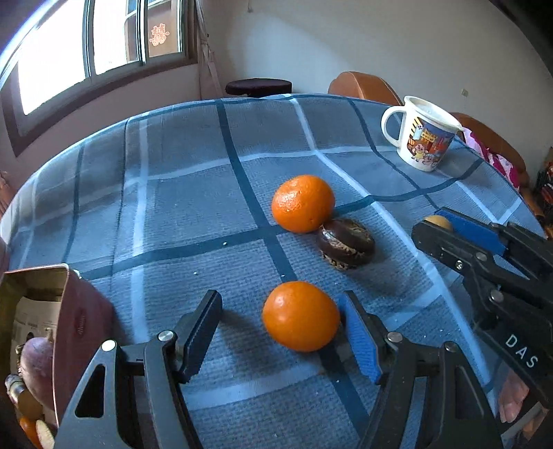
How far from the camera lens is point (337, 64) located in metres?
1.599

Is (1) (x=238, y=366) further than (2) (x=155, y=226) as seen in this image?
No

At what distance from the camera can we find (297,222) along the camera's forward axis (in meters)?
0.148

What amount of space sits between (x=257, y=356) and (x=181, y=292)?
6.3cm

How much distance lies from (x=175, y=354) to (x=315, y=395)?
2.99 inches

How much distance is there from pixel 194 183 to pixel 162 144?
7.9 cm

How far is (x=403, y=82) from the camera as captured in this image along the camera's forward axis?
5.059 ft

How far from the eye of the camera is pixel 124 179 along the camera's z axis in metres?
0.189

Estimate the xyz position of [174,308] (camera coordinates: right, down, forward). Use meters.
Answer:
(-0.065, 0.044, 0.117)

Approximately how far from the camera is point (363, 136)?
27.8 cm

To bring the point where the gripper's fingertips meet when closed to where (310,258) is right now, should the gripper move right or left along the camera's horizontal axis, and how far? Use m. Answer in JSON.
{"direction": "right", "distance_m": 0.024}

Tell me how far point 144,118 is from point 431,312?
364mm

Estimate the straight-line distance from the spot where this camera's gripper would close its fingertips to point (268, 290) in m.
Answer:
0.007

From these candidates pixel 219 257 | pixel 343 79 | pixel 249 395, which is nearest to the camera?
pixel 249 395

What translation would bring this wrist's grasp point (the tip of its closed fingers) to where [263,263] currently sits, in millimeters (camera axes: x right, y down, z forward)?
(-10, -17, 16)

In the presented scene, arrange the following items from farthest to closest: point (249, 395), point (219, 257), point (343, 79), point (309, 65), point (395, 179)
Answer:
point (309, 65) > point (343, 79) > point (395, 179) > point (219, 257) > point (249, 395)

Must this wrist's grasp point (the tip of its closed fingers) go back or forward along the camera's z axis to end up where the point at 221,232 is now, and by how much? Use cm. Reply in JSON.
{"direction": "forward", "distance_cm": 3.1}

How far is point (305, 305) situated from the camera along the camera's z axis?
0.317ft

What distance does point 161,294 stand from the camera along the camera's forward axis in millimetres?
122

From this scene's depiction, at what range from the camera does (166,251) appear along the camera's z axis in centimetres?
14.3

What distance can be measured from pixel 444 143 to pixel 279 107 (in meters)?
0.242

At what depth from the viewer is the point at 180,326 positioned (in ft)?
0.262

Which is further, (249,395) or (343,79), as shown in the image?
(343,79)

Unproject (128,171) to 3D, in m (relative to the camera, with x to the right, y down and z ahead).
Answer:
(-0.173, -0.077, 0.193)

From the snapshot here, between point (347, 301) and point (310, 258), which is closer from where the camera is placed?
point (347, 301)

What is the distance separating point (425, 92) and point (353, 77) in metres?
1.475

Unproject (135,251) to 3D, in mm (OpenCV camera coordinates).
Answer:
(-113, 10, 140)
